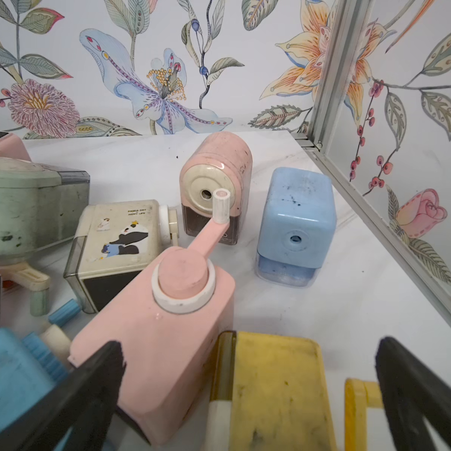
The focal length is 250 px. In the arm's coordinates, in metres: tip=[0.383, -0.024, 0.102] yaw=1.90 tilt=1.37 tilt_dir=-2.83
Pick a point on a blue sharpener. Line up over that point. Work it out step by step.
Blue sharpener: at (300, 215)
Where the gripper would land: (241, 399)
Offset right in the image ≈ 0.037 m
Offset up in the image ≈ 0.092 m
Image right, in the arm's axes = (cos(yaw), sin(yaw)) = (cos(1.90), sin(1.90)) = (-0.323, 0.946)
Image up, in the arm's axes = (-sin(yaw), cos(yaw)) = (-0.946, -0.323)
Move = offset right × image right + offset up × image up = 0.037 × (-0.323, 0.946) + 0.092 × (-0.946, -0.323) = (-0.099, 0.005) m
New position = tip + move = (0.383, -0.024) + (-0.099, 0.005) = (0.284, -0.019) m
Distance to move = √((-0.099)² + 0.005²) = 0.099 m
Lined up before moving (within 0.02 m)? 0.099 ≥ 0.02, so no
